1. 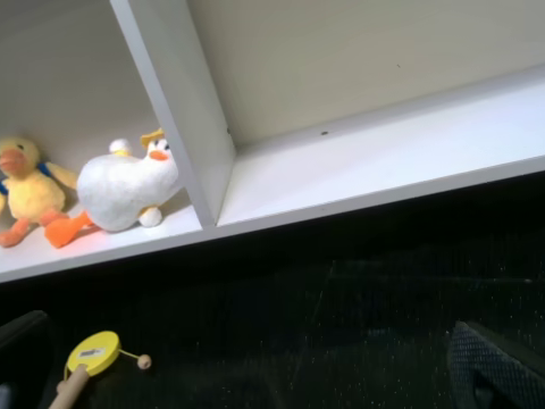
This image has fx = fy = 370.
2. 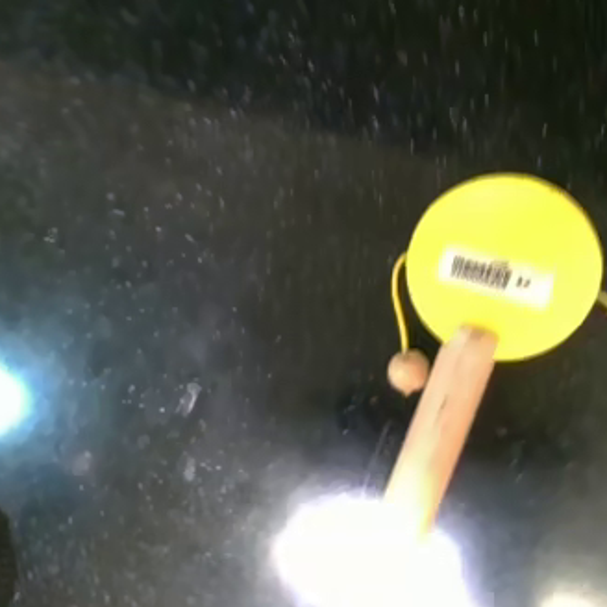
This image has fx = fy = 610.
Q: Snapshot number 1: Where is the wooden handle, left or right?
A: left
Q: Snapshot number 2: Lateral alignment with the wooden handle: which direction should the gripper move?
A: right
